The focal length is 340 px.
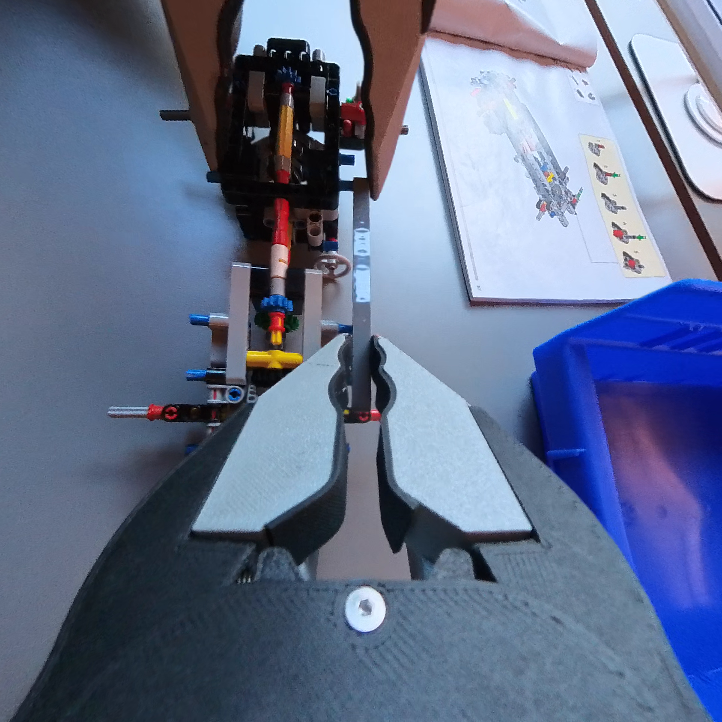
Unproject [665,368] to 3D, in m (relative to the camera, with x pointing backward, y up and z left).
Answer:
(-0.235, -0.005, -0.208)

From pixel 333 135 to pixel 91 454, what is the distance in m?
0.19

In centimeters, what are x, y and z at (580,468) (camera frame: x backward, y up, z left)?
(-17.2, -5.4, -11.1)

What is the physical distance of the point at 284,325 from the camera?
160 mm

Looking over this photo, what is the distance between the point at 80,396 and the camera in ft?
0.55

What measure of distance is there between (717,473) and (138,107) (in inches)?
18.50

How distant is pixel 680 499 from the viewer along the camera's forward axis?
23.5cm

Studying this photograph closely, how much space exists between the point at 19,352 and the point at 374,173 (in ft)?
0.62

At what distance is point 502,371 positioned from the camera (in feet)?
0.76

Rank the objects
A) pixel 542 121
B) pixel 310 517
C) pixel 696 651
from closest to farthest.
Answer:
pixel 310 517 → pixel 696 651 → pixel 542 121

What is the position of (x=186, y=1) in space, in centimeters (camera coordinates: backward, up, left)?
(-12.9, 12.9, 6.3)

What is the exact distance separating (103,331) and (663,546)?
0.36 meters

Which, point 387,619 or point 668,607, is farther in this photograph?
point 668,607

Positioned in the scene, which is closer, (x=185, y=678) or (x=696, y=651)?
(x=185, y=678)

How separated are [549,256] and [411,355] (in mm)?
147

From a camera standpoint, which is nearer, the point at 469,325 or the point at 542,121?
the point at 469,325

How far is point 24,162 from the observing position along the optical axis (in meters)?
0.19

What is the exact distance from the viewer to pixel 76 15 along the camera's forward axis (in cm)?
22.9

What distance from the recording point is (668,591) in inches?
8.38

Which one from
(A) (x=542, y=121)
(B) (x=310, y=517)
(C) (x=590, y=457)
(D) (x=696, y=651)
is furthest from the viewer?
(A) (x=542, y=121)

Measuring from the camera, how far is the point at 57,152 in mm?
199

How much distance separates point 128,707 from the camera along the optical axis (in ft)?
0.13

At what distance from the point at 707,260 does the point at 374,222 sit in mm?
327
